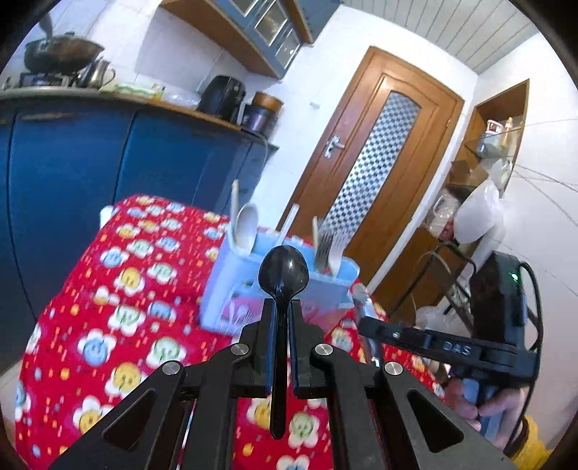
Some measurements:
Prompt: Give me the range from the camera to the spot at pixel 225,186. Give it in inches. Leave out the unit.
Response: 49.2

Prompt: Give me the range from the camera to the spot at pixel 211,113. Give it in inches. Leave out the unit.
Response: 40.2

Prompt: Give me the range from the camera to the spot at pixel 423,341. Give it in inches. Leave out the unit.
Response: 5.1

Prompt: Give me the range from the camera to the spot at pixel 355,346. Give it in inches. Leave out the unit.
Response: 12.3

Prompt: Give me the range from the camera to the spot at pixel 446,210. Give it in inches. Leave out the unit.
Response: 43.7

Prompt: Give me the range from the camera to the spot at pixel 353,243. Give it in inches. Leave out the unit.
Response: 64.3

